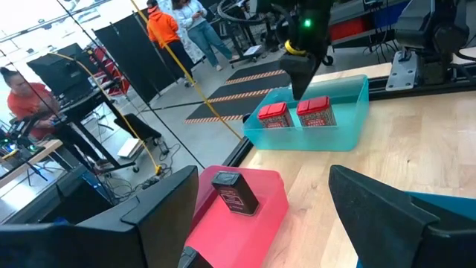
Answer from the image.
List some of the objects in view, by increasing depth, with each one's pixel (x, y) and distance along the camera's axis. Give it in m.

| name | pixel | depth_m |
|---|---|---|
| pink plastic bin | [225, 238] | 0.421 |
| red lid spice container | [317, 112] | 0.480 |
| red lid spice container | [274, 115] | 0.539 |
| teal plastic bin | [349, 97] | 0.579 |
| black monitor | [65, 77] | 2.499 |
| black floor mat | [238, 106] | 3.146 |
| black floor mat | [282, 80] | 3.182 |

